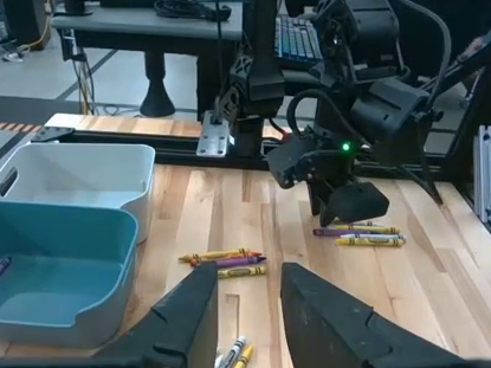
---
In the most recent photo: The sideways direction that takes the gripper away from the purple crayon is right.
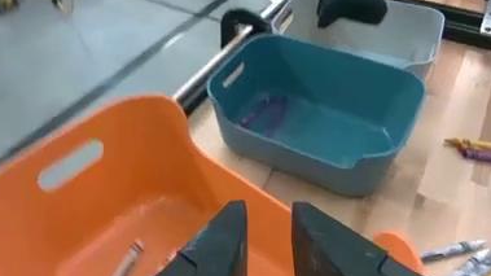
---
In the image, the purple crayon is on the right.
